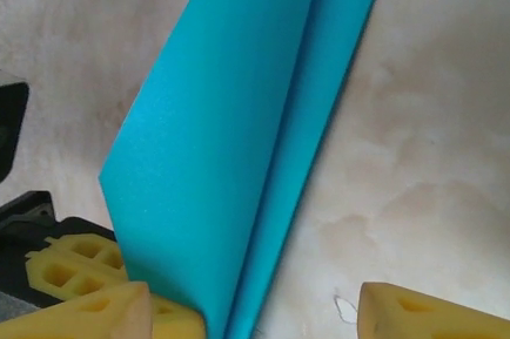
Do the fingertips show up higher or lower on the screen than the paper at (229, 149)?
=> lower
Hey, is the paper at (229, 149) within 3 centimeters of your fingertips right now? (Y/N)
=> N
